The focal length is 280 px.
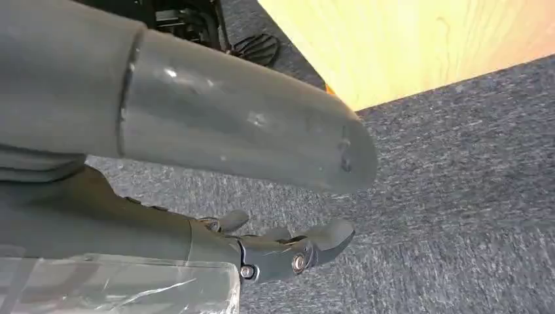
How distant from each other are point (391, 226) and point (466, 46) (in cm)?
38.2

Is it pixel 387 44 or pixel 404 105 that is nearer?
pixel 387 44

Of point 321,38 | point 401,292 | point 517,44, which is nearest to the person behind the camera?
point 321,38

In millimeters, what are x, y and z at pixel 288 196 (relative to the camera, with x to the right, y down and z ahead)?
(27, 99, 744)

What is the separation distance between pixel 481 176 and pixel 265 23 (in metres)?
0.679

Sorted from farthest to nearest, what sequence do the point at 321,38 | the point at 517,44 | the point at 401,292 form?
the point at 401,292, the point at 517,44, the point at 321,38

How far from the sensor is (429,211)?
60.3 centimetres

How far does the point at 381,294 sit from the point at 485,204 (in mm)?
288

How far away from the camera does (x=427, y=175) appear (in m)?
0.609

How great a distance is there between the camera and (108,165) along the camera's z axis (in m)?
1.065

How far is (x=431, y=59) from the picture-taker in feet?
1.578

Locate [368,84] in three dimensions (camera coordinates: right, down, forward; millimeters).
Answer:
(175, -143, 544)

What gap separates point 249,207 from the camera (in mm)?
791

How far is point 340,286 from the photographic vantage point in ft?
2.198

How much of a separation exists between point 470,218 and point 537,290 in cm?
15.9

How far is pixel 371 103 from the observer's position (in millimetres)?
651

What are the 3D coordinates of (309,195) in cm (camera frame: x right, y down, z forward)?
(7.9, 9.4, 71.9)

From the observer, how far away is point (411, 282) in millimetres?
606

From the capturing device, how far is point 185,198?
891 millimetres

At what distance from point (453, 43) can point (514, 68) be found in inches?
9.08

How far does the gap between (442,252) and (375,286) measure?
0.162m

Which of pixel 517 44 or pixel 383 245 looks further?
pixel 383 245

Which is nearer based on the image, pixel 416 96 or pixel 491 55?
pixel 491 55
